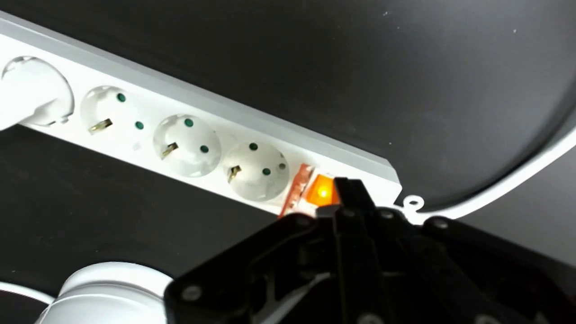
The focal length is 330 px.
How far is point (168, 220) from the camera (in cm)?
26.1
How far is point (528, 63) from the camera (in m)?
0.200
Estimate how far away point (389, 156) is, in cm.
23.0
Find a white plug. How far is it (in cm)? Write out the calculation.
Pixel: (31, 94)
Edge pixels: (36, 57), (36, 124)
Span in pixels = 124 − 57 = 67 px
True span ≈ 3.7 cm
Depth = focal length × true span ÷ span in pixels = 330 × 3.7 ÷ 67 = 18.2 cm
